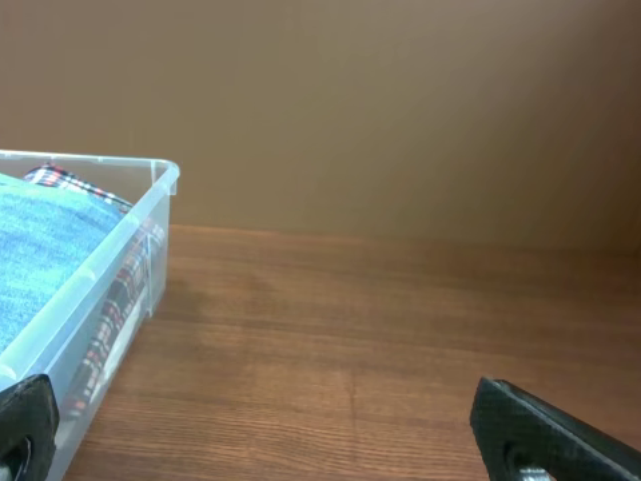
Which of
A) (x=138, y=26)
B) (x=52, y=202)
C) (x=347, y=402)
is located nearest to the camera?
(x=52, y=202)

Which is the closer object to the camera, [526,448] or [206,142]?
[526,448]

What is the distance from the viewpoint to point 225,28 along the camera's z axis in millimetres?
502

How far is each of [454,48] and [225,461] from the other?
0.500m

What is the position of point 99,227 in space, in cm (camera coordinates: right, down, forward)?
(-15.7, -0.9, 29.2)

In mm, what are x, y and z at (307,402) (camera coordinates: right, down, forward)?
(-11, 127, 341)

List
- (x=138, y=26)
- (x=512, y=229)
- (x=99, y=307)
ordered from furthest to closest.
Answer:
1. (x=512, y=229)
2. (x=138, y=26)
3. (x=99, y=307)

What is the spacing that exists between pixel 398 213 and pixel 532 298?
0.199 m

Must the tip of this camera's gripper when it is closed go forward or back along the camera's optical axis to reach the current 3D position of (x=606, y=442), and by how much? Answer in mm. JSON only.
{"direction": "back", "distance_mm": 24}

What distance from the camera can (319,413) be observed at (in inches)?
13.11

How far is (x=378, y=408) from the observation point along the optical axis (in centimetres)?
34.5

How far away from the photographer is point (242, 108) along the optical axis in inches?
21.56

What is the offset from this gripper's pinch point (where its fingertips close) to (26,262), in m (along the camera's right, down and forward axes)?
(-0.170, -0.021, 0.152)

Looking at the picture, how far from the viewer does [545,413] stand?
79mm

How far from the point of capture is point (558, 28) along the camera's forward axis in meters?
0.525

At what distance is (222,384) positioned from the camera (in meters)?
0.346

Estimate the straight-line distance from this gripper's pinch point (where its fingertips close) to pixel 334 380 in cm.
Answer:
28.5

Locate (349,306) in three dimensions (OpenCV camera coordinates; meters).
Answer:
(0.029, 0.070, 0.467)

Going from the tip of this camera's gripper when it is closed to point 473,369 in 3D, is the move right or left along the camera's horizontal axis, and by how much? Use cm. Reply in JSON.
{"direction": "right", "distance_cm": 14.5}

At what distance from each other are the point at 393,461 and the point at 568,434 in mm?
261

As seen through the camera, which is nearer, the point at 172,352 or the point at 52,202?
the point at 52,202

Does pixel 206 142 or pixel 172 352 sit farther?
pixel 206 142

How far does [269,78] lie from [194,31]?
104 millimetres

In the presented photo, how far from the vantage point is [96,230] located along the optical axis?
28.9 cm

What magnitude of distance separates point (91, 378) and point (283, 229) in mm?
383

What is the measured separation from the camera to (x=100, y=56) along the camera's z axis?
50.7 centimetres

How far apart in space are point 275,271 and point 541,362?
283mm
